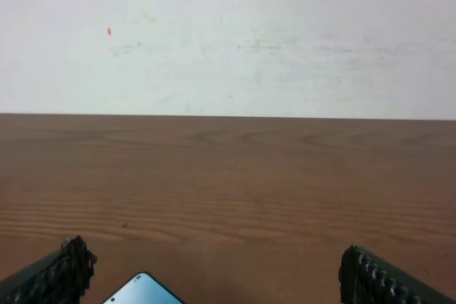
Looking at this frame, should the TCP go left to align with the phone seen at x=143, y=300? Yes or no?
Yes
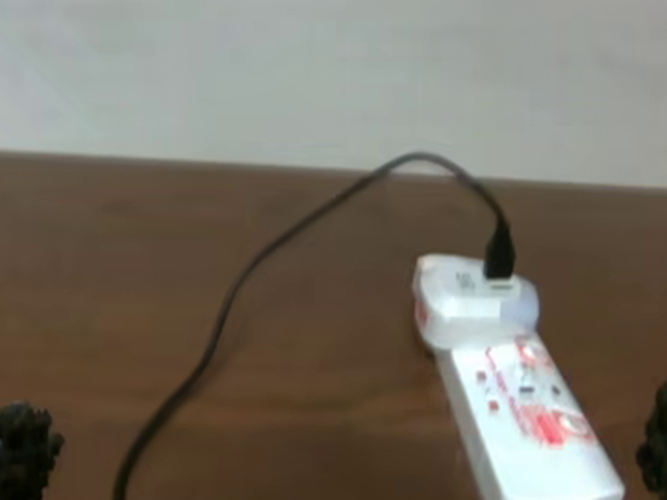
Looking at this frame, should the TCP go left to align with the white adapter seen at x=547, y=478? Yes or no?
No
